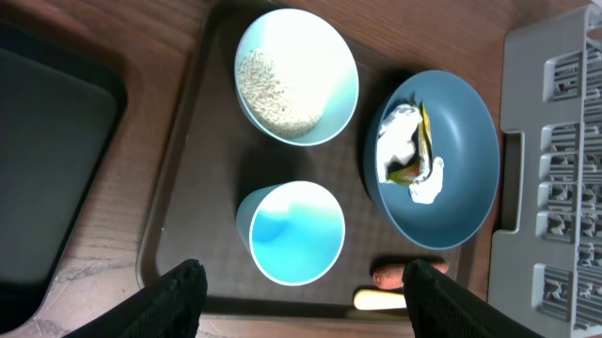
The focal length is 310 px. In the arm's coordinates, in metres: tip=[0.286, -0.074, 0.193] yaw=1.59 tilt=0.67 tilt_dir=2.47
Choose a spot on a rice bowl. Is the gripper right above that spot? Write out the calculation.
Rice bowl: at (295, 76)
Spot straight below the gripper: (199, 214)
Offset right in the image ≈ 0.086 m
Offset up in the image ≈ 0.135 m
Image right, in the arm's axes = (cos(yaw), sin(yaw)) = (cos(1.59), sin(1.59)) = (-0.019, 1.000)
Image up, in the arm's axes = (-sin(yaw), cos(yaw)) = (-1.000, -0.019)
Move = offset right × image right + offset up × image up = 0.086 × (-0.019, 1.000) + 0.135 × (-1.000, -0.019) = (-0.137, 0.083) m
New position = tip + move = (0.286, -0.074) + (-0.137, 0.083) = (0.149, 0.009) m
Distance to move = √((-0.137)² + 0.083²) = 0.160 m
Lined up (within 0.02 m)? 0.160 ≥ 0.02, so no
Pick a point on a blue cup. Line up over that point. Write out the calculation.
Blue cup: at (289, 233)
Spot straight below the gripper: (199, 214)
Offset right in the image ≈ 0.082 m
Offset up in the image ≈ -0.020 m
Image right, in the arm's axes = (cos(yaw), sin(yaw)) = (cos(1.59), sin(1.59)) = (-0.019, 1.000)
Image up, in the arm's axes = (-sin(yaw), cos(yaw)) = (-1.000, -0.019)
Move = offset right × image right + offset up × image up = 0.082 × (-0.019, 1.000) + (-0.020) × (-1.000, -0.019) = (0.018, 0.082) m
New position = tip + move = (0.286, -0.074) + (0.018, 0.082) = (0.304, 0.008) m
Distance to move = √(0.018² + 0.082²) = 0.084 m
Already lined up (within 0.02 m)? 0.084 ≥ 0.02, so no
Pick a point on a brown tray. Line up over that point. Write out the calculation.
Brown tray: at (179, 188)
Spot straight below the gripper: (199, 214)
Offset right in the image ≈ -0.018 m
Offset up in the image ≈ 0.023 m
Image right, in the arm's axes = (cos(yaw), sin(yaw)) = (cos(1.59), sin(1.59)) = (-0.019, 1.000)
Image up, in the arm's axes = (-sin(yaw), cos(yaw)) = (-1.000, -0.019)
Move = offset right × image right + offset up × image up = -0.018 × (-0.019, 1.000) + 0.023 × (-1.000, -0.019) = (-0.023, -0.018) m
New position = tip + move = (0.286, -0.074) + (-0.023, -0.018) = (0.263, -0.092) m
Distance to move = √((-0.023)² + (-0.018)²) = 0.029 m
Already lined up (within 0.02 m)? 0.029 ≥ 0.02, so no
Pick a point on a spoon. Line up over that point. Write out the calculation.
Spoon: at (373, 299)
Spot straight below the gripper: (199, 214)
Offset right in the image ≈ 0.190 m
Offset up in the image ≈ -0.103 m
Image right, in the arm's axes = (cos(yaw), sin(yaw)) = (cos(1.59), sin(1.59)) = (-0.019, 1.000)
Image up, in the arm's axes = (-sin(yaw), cos(yaw)) = (-1.000, -0.019)
Move = offset right × image right + offset up × image up = 0.190 × (-0.019, 1.000) + (-0.103) × (-1.000, -0.019) = (0.099, 0.192) m
New position = tip + move = (0.286, -0.074) + (0.099, 0.192) = (0.385, 0.118) m
Distance to move = √(0.099² + 0.192²) = 0.216 m
Already lined up (within 0.02 m)? 0.216 ≥ 0.02, so no
